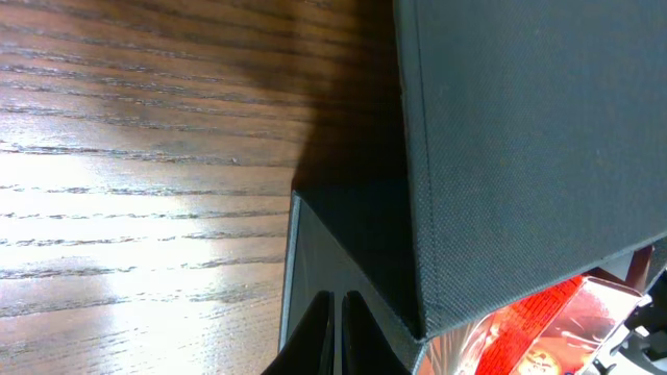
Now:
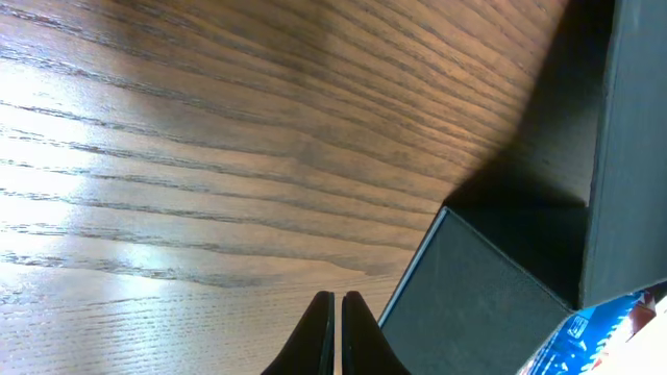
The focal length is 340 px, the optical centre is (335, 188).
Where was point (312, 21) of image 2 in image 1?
out of view
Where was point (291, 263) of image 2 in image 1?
[79, 313]
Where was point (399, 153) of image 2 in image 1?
[172, 144]
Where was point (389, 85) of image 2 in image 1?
[75, 48]
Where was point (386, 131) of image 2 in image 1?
[121, 117]
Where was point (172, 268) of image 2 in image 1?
out of view
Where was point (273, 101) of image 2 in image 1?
out of view
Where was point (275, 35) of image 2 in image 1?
out of view
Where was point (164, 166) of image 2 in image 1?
out of view
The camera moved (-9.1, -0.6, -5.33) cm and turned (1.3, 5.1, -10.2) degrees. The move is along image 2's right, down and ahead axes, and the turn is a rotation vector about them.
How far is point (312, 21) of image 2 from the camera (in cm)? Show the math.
Same point in image 1: out of view, so can't triangulate
Depth by eye ≈ 11.0 cm
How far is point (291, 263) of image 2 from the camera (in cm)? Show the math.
Same point in image 1: (79, 313)
Lens distortion: small
Corrected for the turn = (79, 313) rotated by (-1.3, -5.1, 10.2) degrees = (5, 278)
Parallax in x = 5 − 291 = -286 px
Pixels from centre = 5 − 335 = -330 px
Depth = (focal length × move right − pixels from centre × move ahead) ÷ parallax = (340 × (-9.1) − (-330) × (-5.33)) ÷ (-286) = (-3094 − 1758.9) ÷ (-286) = -4852.9 ÷ (-286) = 17.0 cm
